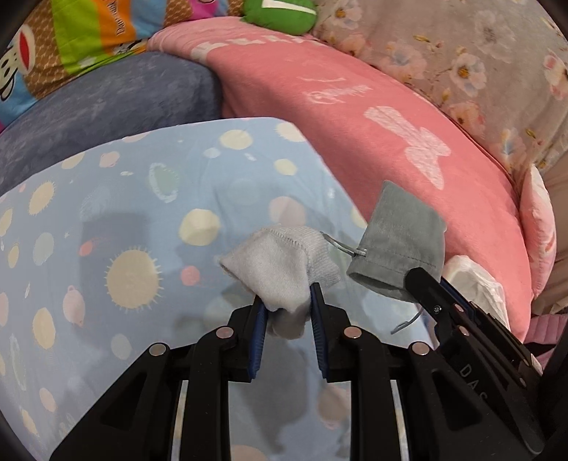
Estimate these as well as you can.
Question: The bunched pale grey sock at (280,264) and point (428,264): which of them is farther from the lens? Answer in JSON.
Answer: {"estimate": "point (428,264)"}

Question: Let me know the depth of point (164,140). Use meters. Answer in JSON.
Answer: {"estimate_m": 0.289}

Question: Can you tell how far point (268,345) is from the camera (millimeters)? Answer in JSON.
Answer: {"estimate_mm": 194}

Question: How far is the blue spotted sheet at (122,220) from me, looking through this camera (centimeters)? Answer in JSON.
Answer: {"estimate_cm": 21.2}

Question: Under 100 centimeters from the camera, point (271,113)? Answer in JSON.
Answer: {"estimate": true}

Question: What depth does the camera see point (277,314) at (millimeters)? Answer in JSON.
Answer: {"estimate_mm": 110}

